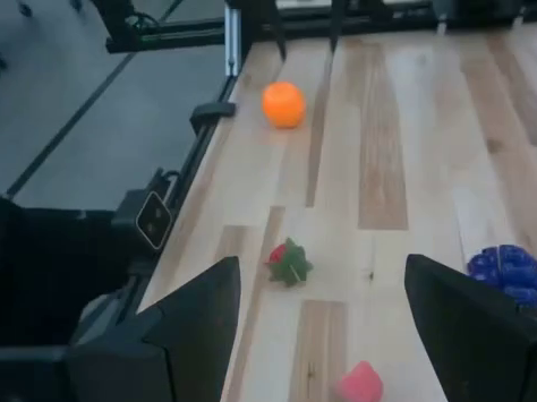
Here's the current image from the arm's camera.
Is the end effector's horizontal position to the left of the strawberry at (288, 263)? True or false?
False.
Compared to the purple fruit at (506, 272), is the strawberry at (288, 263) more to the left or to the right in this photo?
Left.
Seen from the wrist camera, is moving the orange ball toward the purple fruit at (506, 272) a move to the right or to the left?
Right.
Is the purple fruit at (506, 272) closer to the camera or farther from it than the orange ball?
Closer.
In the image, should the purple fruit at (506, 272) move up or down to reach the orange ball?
Up.
